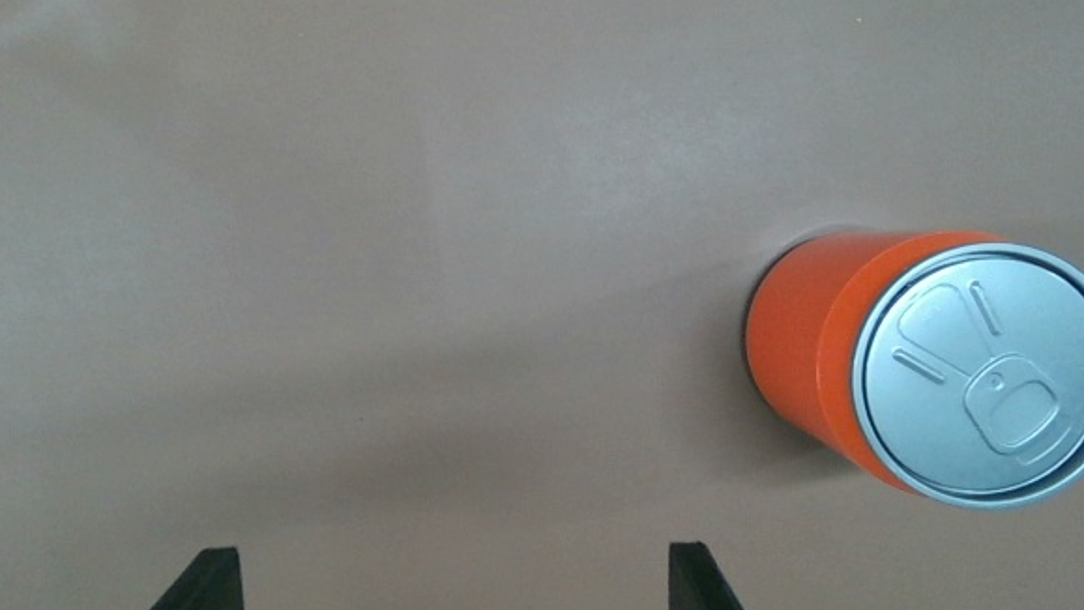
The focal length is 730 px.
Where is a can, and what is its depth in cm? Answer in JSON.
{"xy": [935, 354], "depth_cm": 43.9}
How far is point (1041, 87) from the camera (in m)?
0.608
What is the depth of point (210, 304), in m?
0.657
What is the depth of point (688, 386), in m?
0.645
